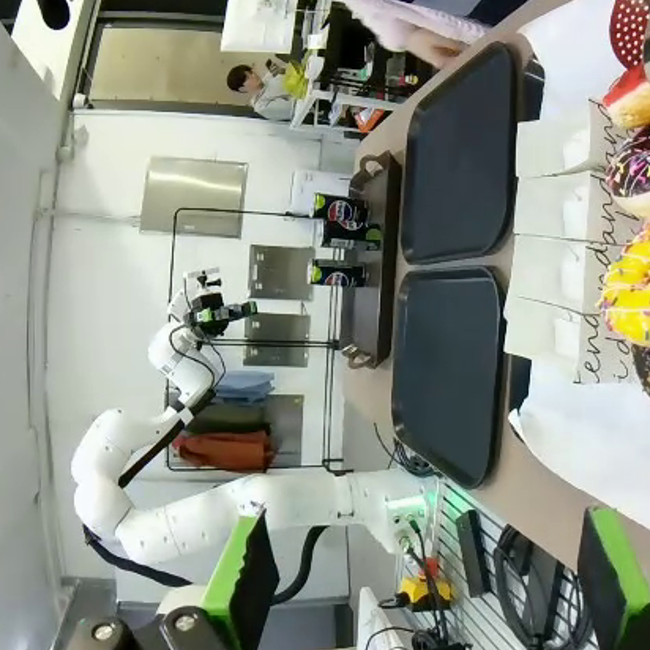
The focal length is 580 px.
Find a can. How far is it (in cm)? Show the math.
Pixel: (322, 272)
Endpoints: (308, 271), (366, 276)
Apparent span = sqrt((366 - 308)^2 + (276 - 271)^2) = 58 px
Physical span ≈ 10.7 cm
Distance = focal length * physical span / apparent span = 580 * 10.7 / 58 = 107.0 cm
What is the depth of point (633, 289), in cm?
30.5
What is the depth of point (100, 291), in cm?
410.7
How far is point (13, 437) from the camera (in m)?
3.379
